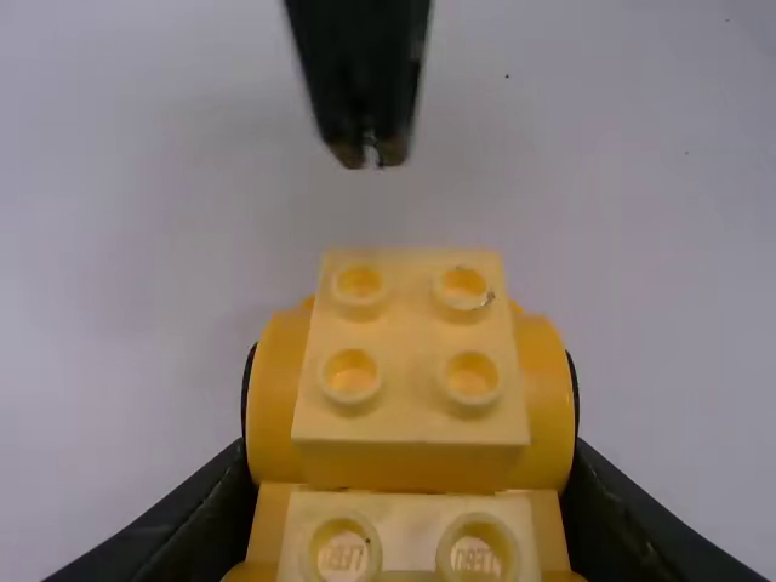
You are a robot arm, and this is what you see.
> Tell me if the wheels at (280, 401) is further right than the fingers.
No.
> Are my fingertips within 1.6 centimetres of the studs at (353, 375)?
No.
